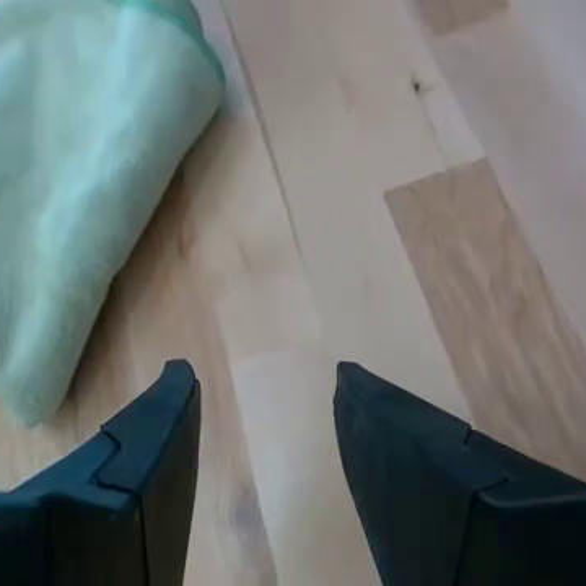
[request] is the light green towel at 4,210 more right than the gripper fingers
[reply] no
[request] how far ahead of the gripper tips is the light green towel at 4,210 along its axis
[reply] Approx. 6.1 in.
